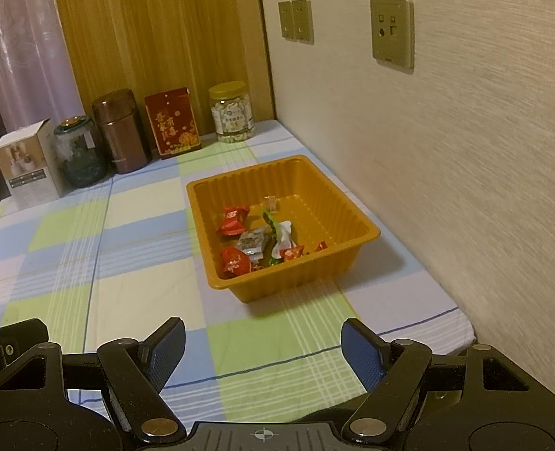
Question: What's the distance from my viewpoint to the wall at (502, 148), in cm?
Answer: approx. 27.4cm

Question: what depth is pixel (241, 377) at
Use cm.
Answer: approx. 35.1cm

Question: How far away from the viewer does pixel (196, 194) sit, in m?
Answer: approx. 0.567m

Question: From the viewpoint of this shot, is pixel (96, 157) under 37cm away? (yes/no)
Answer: no

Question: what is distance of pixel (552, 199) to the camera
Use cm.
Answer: approx. 23.0cm

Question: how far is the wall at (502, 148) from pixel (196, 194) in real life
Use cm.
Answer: approx. 44.8cm

